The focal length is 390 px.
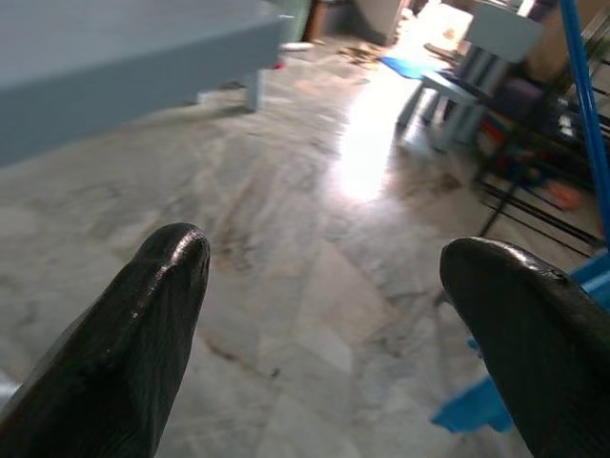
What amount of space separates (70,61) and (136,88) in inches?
1.48

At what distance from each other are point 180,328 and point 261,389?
857 mm

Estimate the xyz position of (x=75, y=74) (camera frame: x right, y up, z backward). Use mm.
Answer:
(-131, 86, -215)

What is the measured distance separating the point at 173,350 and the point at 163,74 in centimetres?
23.8

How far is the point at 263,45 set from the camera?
0.34 m

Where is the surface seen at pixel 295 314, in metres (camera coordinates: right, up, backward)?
(-0.038, -0.227, -1.024)

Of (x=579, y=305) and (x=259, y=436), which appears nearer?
(x=579, y=305)

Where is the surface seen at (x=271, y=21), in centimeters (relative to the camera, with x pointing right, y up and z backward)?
(-3.5, 18.7, -34.9)

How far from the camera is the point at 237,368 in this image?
0.88 metres

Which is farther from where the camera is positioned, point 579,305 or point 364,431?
point 364,431

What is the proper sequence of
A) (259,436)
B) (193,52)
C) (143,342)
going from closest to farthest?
1. (143,342)
2. (193,52)
3. (259,436)

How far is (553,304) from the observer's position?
6.8 cm

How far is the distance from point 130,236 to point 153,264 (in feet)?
3.54

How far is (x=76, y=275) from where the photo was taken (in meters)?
0.93

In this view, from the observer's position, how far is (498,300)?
81 mm

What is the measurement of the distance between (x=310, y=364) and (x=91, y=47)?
2.736 feet

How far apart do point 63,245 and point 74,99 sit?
0.91 meters

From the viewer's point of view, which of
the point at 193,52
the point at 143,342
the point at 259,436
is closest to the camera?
the point at 143,342

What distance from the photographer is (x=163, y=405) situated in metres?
0.07

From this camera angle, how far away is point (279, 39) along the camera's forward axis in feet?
1.17

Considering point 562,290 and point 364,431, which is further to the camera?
point 364,431

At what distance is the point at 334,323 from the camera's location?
103.7 cm

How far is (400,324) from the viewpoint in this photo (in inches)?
43.53
